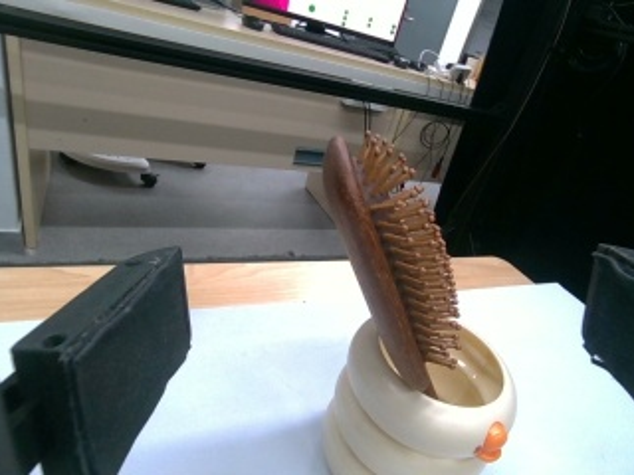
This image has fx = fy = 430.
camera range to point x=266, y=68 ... 100 cm
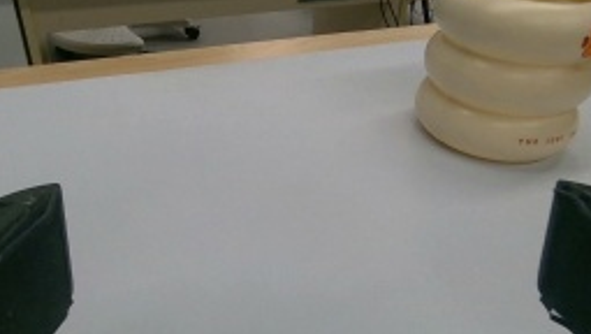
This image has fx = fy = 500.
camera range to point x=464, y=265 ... 25 cm
